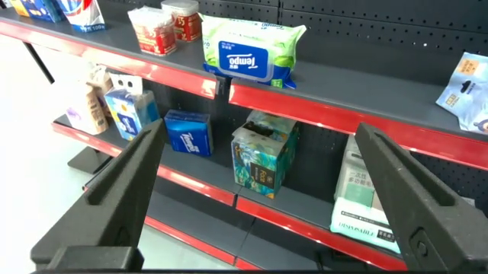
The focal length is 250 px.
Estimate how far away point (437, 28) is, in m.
0.549
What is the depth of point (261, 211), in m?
0.749
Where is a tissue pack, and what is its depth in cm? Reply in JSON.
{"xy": [188, 128], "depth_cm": 81.6}
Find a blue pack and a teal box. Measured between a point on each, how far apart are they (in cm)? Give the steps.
Blue pack: at (463, 99), depth ≈ 38.9 cm
Teal box: at (133, 107), depth ≈ 82.5 cm
Gap across the image ≈ 70.7 cm
Depth gap = 82.5 - 38.9 = 43.6 cm
Total distance = √(gap across the image² + depth gap²) = √(70.7² + 43.6²) = 83.1 cm
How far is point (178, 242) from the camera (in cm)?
121.7
